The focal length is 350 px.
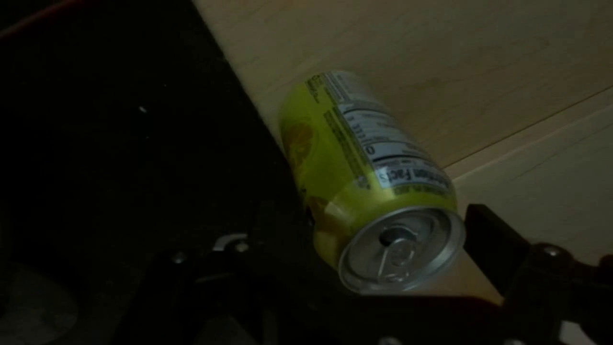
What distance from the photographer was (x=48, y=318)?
27.8 centimetres

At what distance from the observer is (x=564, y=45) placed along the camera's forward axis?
24.0cm

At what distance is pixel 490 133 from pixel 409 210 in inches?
7.35

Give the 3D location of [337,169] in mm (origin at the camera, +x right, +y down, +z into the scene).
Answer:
(13, -2, 148)

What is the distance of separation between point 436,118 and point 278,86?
120 millimetres

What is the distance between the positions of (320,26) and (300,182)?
96mm

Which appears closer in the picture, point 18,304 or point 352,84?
point 352,84

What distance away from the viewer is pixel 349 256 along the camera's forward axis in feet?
0.465

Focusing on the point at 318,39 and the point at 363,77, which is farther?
the point at 363,77

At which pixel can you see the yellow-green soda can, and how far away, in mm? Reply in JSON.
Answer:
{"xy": [354, 157], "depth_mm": 146}

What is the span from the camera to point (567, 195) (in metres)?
0.317

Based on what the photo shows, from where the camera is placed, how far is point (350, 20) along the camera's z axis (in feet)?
0.667

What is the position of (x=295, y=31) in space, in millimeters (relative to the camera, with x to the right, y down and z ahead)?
(-7, -82, 202)

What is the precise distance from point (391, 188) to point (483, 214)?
0.146 feet

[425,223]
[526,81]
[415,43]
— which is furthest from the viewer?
[526,81]

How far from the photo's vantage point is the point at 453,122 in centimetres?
26.4

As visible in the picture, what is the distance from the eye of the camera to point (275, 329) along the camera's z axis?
9.8 centimetres

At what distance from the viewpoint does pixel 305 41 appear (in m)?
0.207
